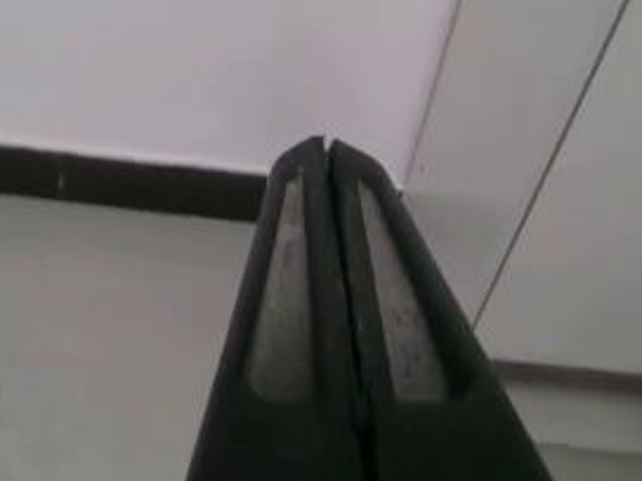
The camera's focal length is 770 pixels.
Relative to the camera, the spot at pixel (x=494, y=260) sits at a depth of 50.9 cm.
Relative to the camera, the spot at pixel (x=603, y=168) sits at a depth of 44.7 cm.
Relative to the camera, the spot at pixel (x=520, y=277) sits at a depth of 51.1 cm.
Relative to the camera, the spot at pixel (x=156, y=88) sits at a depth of 64.9 cm.
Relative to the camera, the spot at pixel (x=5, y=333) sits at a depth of 62.3 cm.
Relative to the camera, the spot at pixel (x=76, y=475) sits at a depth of 56.3 cm.
